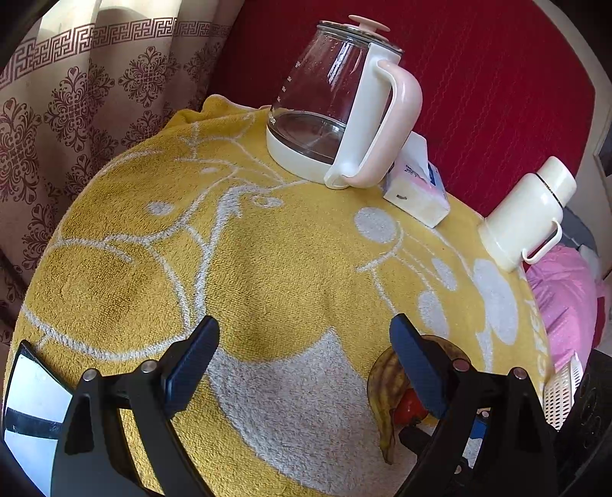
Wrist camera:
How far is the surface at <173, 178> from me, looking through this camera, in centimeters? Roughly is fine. Looks like 19 centimeters.
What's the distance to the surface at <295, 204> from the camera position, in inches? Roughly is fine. 9 inches or so.
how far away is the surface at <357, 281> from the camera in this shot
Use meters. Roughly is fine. The camera is 0.19 meters from the surface at <357, 281>.
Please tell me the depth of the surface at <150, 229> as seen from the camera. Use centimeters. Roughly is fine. Around 15 centimeters.
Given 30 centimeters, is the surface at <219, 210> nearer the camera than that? Yes
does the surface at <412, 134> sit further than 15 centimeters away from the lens Yes
